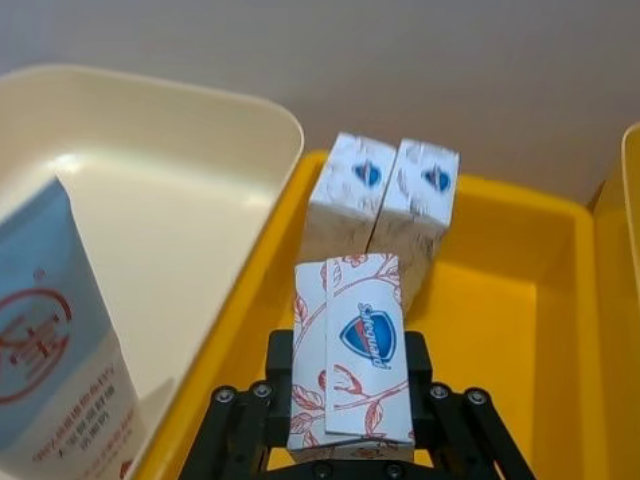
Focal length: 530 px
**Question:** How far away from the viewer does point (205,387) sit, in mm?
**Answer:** 232 mm

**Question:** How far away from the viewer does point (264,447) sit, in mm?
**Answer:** 141 mm

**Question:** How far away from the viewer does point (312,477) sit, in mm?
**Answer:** 119 mm

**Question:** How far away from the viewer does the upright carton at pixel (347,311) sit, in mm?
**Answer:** 156 mm

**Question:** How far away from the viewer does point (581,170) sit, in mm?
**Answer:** 340 mm

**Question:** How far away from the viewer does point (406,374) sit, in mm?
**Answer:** 148 mm

